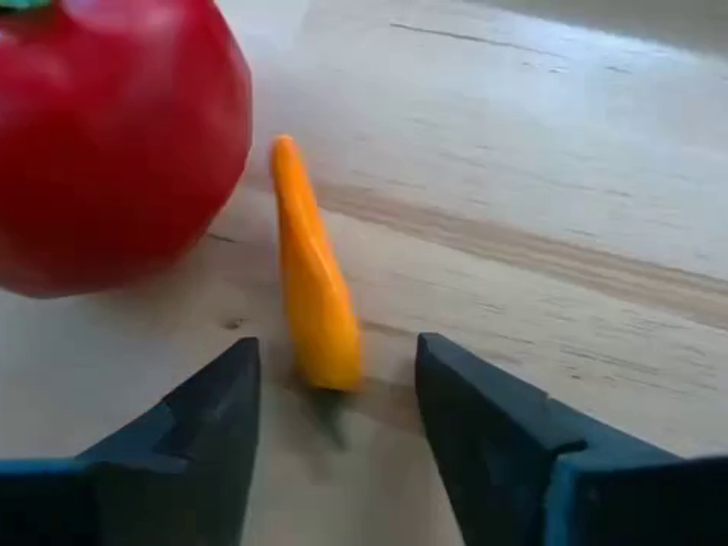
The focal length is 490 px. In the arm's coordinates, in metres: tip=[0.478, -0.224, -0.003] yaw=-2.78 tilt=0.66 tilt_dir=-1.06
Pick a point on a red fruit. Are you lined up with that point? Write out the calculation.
Red fruit: at (41, 131)
Spot straight below the gripper: (349, 358)
Gap right in the picture ≈ -0.040 m
Gap up in the picture ≈ 0.025 m
Picture right, in the arm's axes = (cos(yaw), sin(yaw)) = (cos(-2.78), sin(-2.78)) = (-0.935, -0.354)
Picture up, in the arm's axes = (-sin(yaw), cos(yaw)) = (0.354, -0.935)
Move = gap right × picture right + gap up × picture up = -0.040 × (-0.935, -0.354) + 0.025 × (0.354, -0.935) = (0.046, -0.009) m
New position = tip + move = (0.478, -0.224) + (0.046, -0.009) = (0.524, -0.233) m
Distance to move = √(0.046² + (-0.009)²) = 0.047 m
Lined up (within 0.02 m)? 0.047 ≥ 0.02, so no
